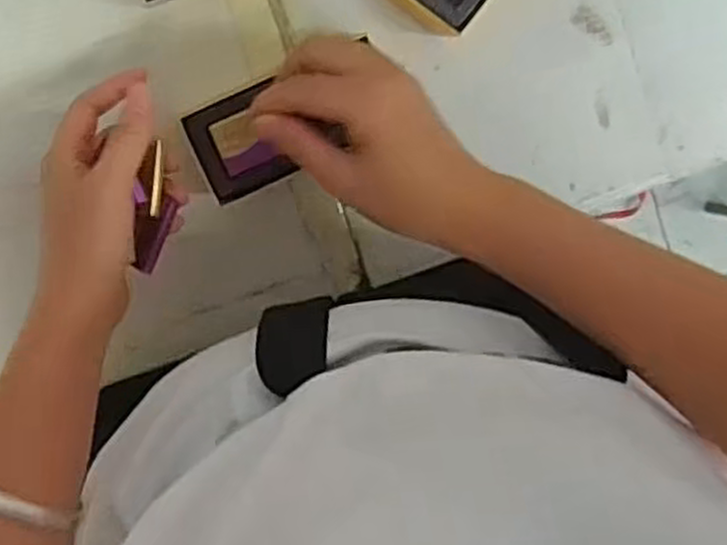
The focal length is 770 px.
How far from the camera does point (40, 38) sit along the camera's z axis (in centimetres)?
39.9

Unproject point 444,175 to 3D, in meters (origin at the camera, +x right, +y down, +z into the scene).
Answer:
(0.034, -0.044, 0.354)

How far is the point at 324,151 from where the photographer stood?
1.142 ft

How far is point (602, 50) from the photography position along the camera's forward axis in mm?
484

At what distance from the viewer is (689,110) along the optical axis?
505 millimetres

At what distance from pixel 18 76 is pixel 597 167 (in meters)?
0.349

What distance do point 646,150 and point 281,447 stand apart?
318 millimetres

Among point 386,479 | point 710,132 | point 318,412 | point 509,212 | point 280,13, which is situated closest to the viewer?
point 386,479

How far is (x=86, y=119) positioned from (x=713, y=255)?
1202 mm

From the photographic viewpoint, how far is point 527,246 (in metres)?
0.363

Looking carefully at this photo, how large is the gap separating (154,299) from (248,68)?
0.484ft

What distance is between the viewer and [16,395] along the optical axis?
1.038ft

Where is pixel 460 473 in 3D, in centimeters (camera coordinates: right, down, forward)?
(2.7, 6.1, 27.2)

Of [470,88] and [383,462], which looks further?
[470,88]

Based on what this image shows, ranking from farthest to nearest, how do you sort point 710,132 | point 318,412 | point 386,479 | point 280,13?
point 710,132 → point 280,13 → point 318,412 → point 386,479

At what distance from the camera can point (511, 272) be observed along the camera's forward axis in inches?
14.35

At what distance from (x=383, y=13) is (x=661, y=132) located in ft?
0.601

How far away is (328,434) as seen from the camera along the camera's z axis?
299 millimetres

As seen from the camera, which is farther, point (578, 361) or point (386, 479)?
point (578, 361)

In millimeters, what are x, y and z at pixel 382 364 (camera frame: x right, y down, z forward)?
(5, 35, 329)

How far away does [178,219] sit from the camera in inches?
14.79

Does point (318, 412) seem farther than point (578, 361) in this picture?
No

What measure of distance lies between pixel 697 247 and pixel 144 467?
1188mm
